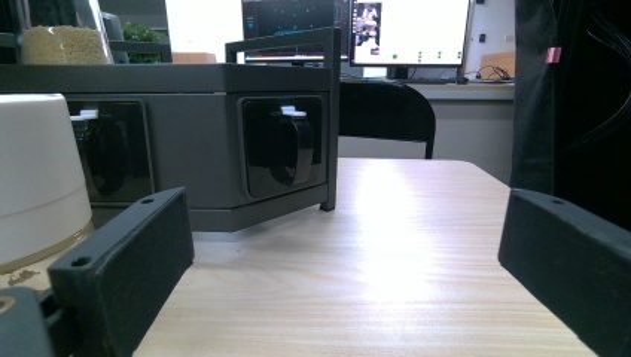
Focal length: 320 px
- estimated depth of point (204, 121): 0.21 m.
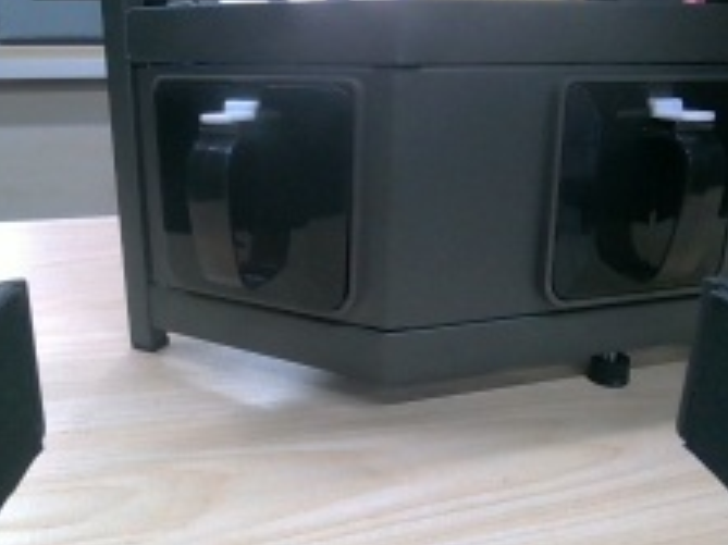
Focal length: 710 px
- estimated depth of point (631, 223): 0.22 m.
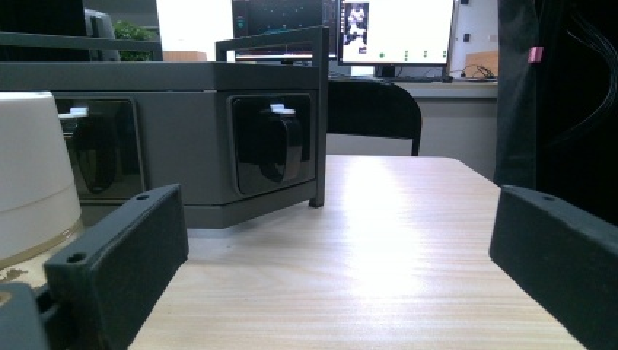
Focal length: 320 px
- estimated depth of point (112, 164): 0.22 m.
